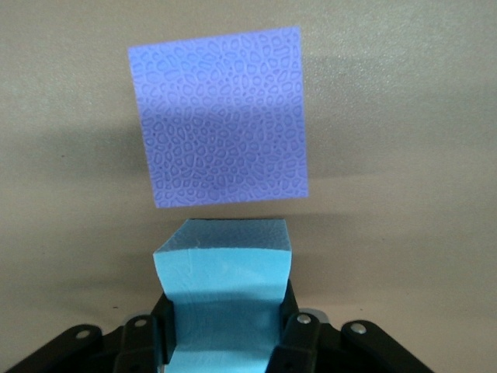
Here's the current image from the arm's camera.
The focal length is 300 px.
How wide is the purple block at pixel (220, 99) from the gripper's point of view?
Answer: Roughly 9.1 centimetres
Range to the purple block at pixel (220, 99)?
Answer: Roughly 16.3 centimetres
